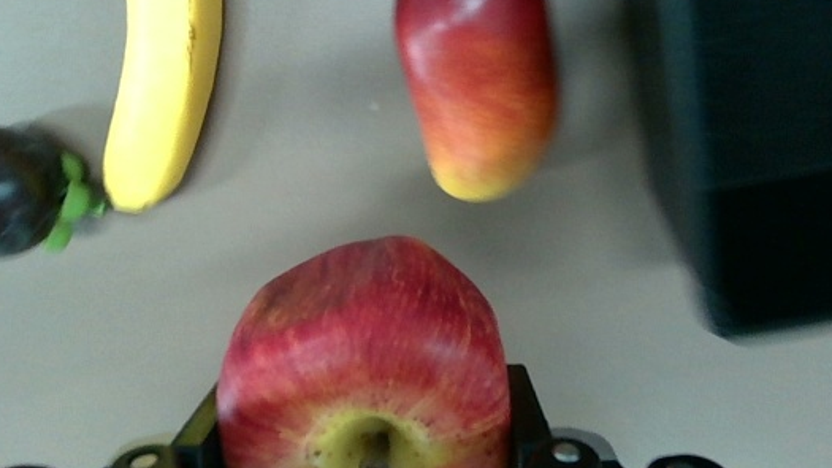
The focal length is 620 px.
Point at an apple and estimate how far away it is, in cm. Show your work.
Pixel: (363, 387)
Edge pixels: (217, 385), (507, 385)
Span in pixels = 507 − 217 = 290 px
Actual span ≈ 6.2 cm
Distance = focal length × actual span / span in pixels = 620 × 6.2 / 290 = 13.3 cm
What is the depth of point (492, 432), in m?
0.126
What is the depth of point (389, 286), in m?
0.133
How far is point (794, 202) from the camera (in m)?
0.277
